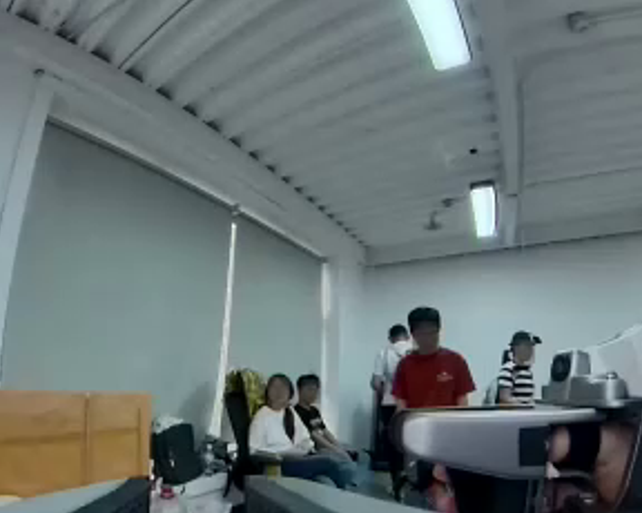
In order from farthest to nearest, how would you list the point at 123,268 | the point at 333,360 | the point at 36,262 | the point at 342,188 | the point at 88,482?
the point at 333,360 → the point at 342,188 → the point at 123,268 → the point at 36,262 → the point at 88,482

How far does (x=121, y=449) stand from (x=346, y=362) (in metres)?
3.18

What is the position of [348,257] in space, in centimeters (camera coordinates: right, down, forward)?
(37.8, 1.3, 476.9)

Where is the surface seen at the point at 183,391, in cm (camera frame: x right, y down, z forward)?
(-92.7, 95.4, 210.6)

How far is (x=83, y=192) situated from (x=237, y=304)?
5.134 feet

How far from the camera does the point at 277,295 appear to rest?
3419mm

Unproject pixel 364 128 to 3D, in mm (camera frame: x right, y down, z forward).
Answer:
(359, -977, 2684)

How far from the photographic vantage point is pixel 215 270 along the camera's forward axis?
2.64 meters

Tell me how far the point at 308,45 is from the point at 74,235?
175.7 cm

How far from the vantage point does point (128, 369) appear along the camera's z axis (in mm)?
1725

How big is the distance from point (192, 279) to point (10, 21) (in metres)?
2.04

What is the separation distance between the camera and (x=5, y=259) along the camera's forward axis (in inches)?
41.20

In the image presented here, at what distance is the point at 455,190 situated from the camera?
3608mm

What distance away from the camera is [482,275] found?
4509mm

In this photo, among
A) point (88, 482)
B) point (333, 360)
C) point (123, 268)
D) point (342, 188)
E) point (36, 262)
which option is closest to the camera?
point (88, 482)

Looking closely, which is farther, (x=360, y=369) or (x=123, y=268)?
(x=360, y=369)

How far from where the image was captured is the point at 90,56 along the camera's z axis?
156.4cm

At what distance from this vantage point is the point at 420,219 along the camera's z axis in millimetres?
4266

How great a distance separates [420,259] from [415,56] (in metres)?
3.19

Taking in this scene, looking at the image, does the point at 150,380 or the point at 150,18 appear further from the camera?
the point at 150,380

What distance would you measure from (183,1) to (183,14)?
8.6 cm

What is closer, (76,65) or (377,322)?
(76,65)

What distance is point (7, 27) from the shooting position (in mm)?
1107
